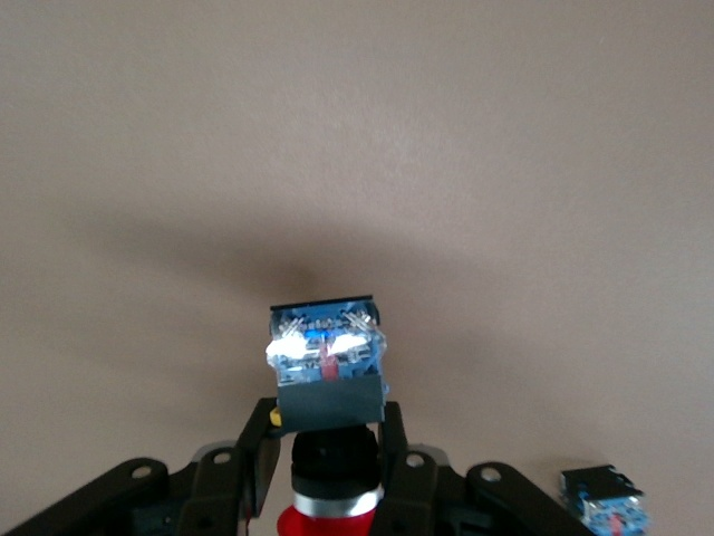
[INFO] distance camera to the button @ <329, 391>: 13.3 cm
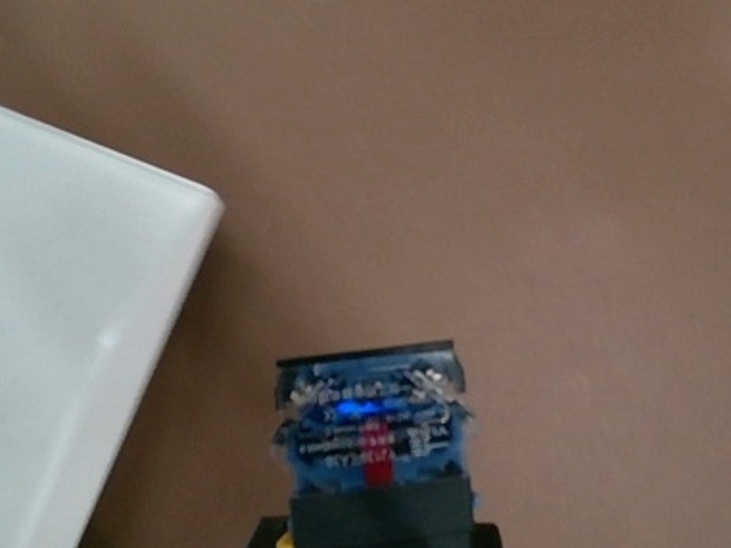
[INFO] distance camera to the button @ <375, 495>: 13.0 cm
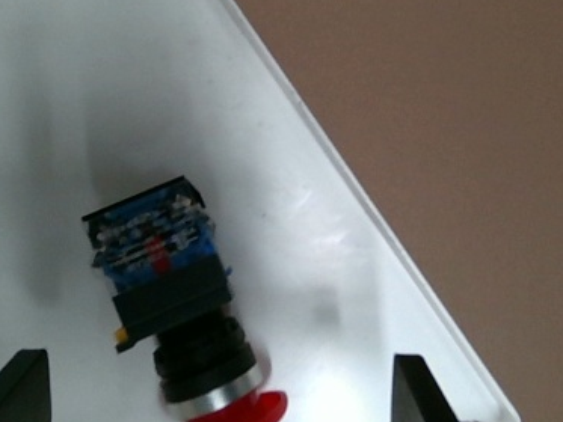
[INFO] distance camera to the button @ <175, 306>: 17.2 cm
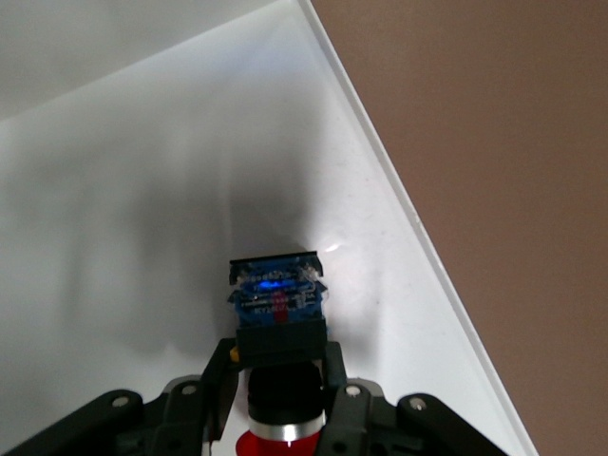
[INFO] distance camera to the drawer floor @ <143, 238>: 16.2 cm
